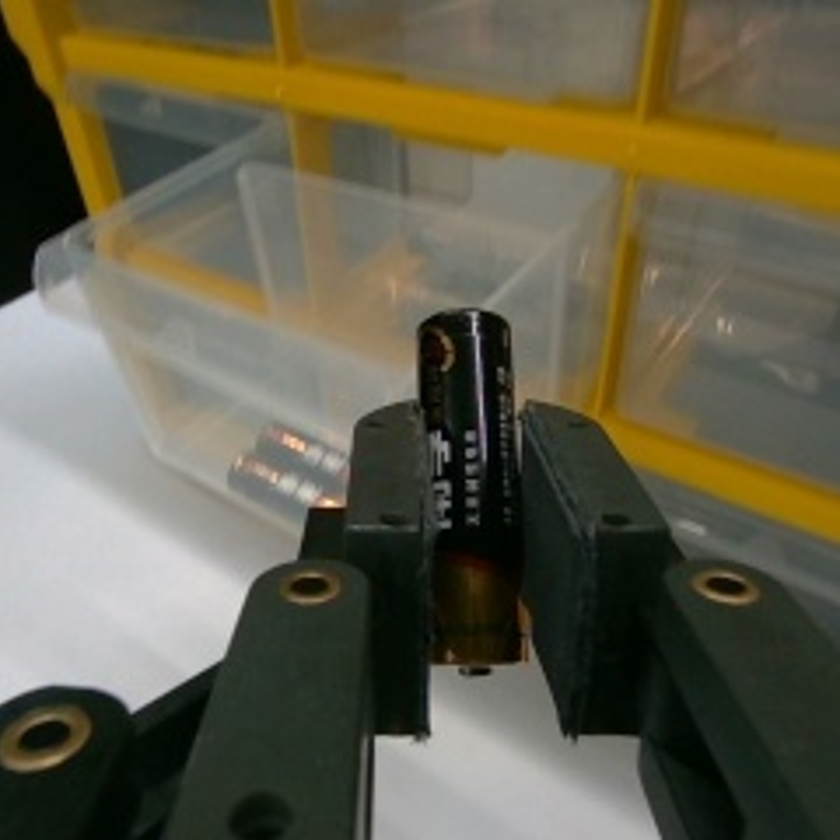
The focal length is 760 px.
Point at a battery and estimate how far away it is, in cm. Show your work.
Location: (463, 355)
Edges: (461, 309), (482, 665)
Apparent span = sqrt((482 - 461)^2 + (665 - 309)^2) = 357 px
Physical span: about 4.1 cm
Distance from the camera = focal length * physical span / apparent span = 760 * 4.1 / 357 = 8.7 cm
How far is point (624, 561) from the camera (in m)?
0.069
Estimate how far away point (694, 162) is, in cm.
18.6
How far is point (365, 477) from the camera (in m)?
0.080
